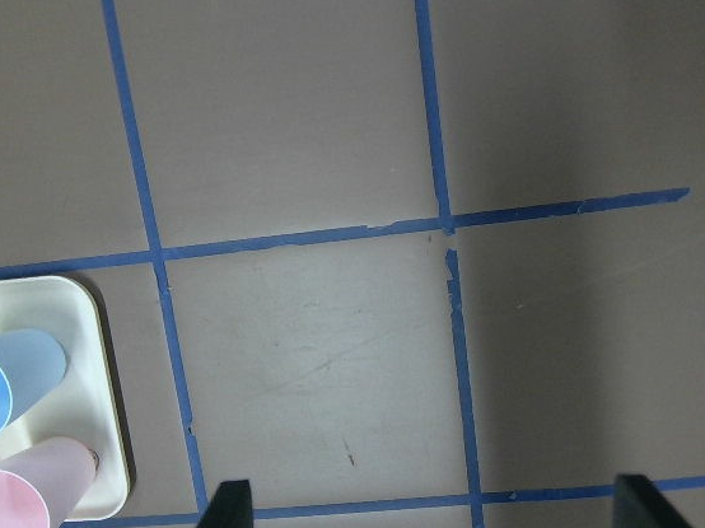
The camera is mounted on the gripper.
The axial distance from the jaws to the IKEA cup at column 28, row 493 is 29.2 centimeters.
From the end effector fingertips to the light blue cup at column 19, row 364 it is 40.6 centimeters.
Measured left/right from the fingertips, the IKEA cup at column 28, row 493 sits 29.9 centimeters to the left.
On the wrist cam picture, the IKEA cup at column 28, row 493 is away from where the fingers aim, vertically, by 14.8 centimeters down.
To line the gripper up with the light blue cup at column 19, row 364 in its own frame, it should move 29.1 centimeters to the left and 4.0 centimeters down.
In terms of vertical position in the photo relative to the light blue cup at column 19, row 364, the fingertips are further down.
